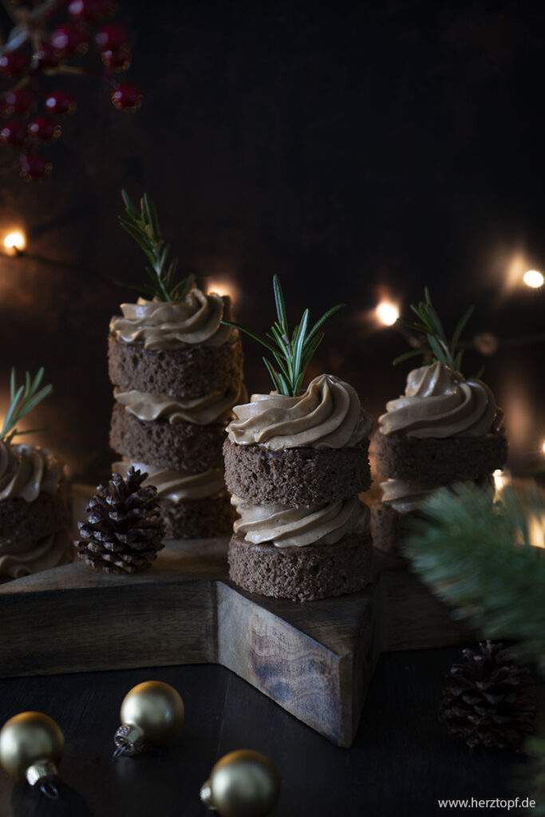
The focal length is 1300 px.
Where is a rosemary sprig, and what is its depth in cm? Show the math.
Pixel: (286, 345)
Edge pixels: (277, 275), (285, 395)
Size in pixels = √((285 - 277)² + (395 - 275)²) = 120 px
Actual size ≈ 5.1 cm
Depth = focal length × actual size / size in pixels = 1300 × 5.1 / 120 = 55.2 cm
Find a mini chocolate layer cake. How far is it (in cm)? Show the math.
Pixel: (297, 474)
Edge pixels: (227, 472), (370, 474)
Size in pixels = √((370 - 227)² + (474 - 472)²) = 143 px
Actual size ≈ 5.9 cm
Depth = focal length × actual size / size in pixels = 1300 × 5.9 / 143 = 53.6 cm
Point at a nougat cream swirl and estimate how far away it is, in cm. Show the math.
Pixel: (302, 418)
Edge pixels: (227, 427), (369, 415)
Size in pixels = √((369 - 227)² + (427 - 415)²) = 143 px
Actual size ≈ 5.9 cm
Depth = focal length × actual size / size in pixels = 1300 × 5.9 / 143 = 53.6 cm
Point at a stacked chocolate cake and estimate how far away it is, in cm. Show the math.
Pixel: (177, 404)
Edge pixels: (167, 301), (187, 537)
Size in pixels = √((187 - 167)² + (537 - 301)²) = 237 px
Actual size ≈ 11.0 cm
Depth = focal length × actual size / size in pixels = 1300 × 11.0 / 237 = 60.3 cm
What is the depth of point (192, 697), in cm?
54.0
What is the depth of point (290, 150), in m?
0.67
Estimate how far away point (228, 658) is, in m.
0.56
